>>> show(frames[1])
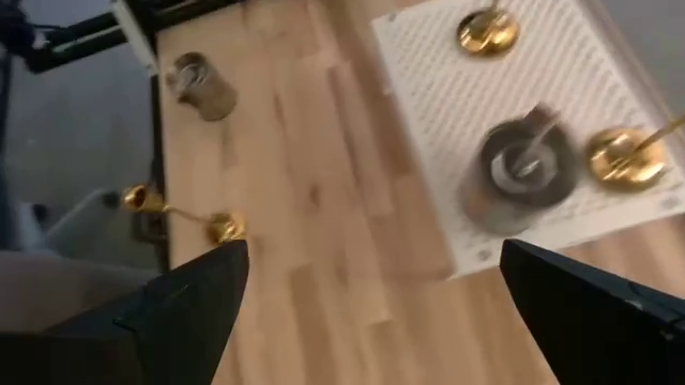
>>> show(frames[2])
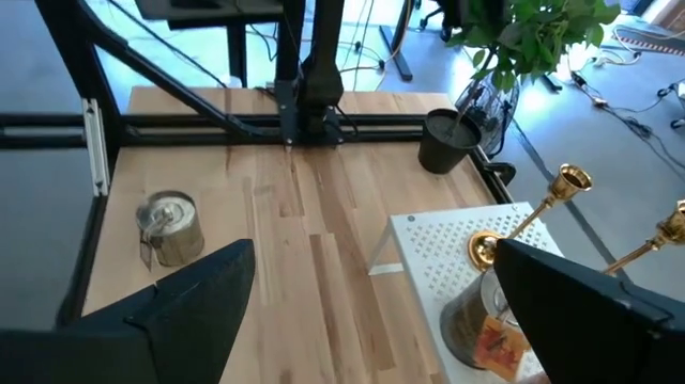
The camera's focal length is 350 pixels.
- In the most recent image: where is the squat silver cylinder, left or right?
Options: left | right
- left
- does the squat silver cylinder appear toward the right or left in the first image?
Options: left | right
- right
